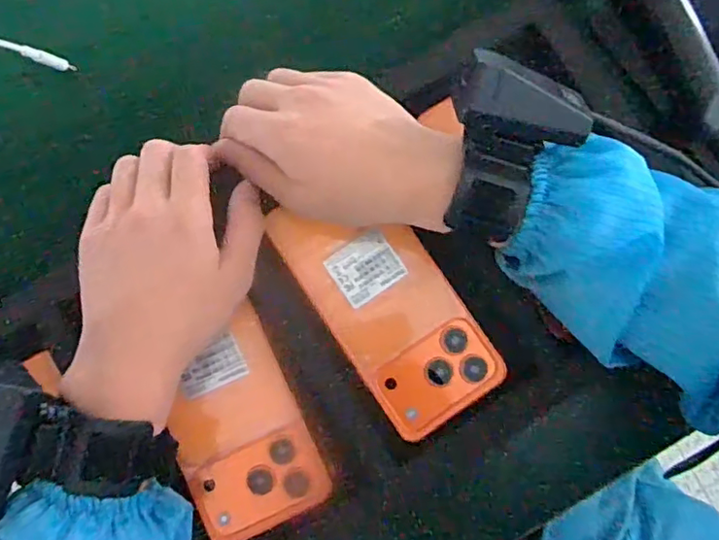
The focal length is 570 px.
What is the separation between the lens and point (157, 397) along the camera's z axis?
29.1 centimetres

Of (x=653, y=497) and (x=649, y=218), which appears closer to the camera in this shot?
(x=649, y=218)

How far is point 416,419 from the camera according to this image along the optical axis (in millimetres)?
337

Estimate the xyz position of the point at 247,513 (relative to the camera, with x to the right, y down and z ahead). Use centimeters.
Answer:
(-6.5, 14.1, 33.0)

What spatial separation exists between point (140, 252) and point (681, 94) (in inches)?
13.14

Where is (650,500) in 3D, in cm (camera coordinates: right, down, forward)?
(25.1, 19.9, 49.2)

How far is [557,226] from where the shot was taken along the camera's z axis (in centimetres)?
28.8

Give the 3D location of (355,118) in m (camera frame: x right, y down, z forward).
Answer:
(-0.002, -0.081, 0.306)

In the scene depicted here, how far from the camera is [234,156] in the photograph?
1.061ft

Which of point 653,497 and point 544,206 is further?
point 653,497

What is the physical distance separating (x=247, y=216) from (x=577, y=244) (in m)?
0.177

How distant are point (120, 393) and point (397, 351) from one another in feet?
0.504

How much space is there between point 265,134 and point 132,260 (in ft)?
0.316

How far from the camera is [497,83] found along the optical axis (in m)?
0.279

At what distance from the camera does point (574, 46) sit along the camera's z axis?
1.230 feet

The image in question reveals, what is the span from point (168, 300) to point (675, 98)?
12.87 inches

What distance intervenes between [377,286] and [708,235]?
17.7cm

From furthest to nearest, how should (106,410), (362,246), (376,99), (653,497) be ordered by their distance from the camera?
(653,497) > (362,246) > (376,99) > (106,410)

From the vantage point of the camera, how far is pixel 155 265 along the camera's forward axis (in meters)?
0.293

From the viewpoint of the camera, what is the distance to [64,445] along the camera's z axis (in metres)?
0.275

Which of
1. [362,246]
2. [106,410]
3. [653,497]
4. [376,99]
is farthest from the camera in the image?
[653,497]

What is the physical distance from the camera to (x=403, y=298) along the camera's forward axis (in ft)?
1.140
